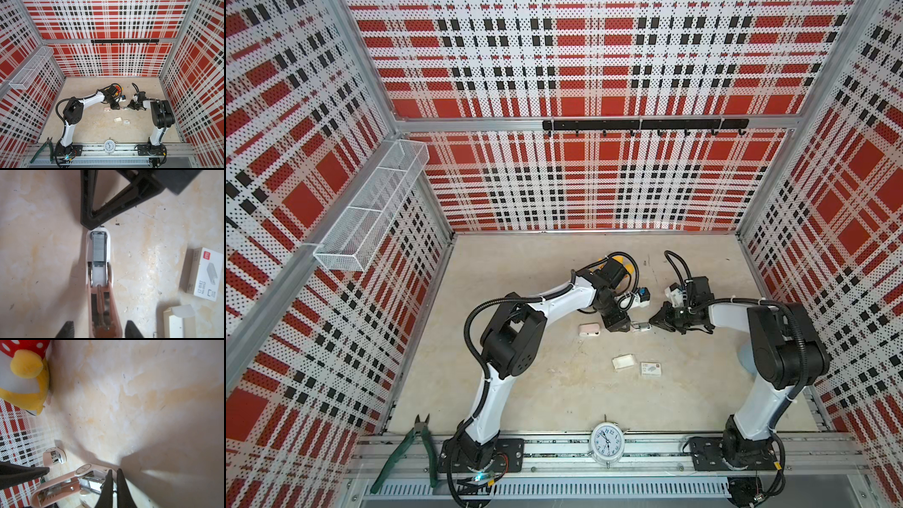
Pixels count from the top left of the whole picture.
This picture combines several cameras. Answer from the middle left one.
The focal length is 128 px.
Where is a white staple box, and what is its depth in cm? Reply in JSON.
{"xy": [205, 273], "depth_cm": 14.9}
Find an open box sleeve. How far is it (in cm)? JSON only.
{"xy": [178, 336], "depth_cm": 15.7}
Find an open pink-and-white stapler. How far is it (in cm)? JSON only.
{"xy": [103, 281], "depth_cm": 12.9}
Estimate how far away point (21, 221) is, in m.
0.141
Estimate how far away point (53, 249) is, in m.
0.143
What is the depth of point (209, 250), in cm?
15.2
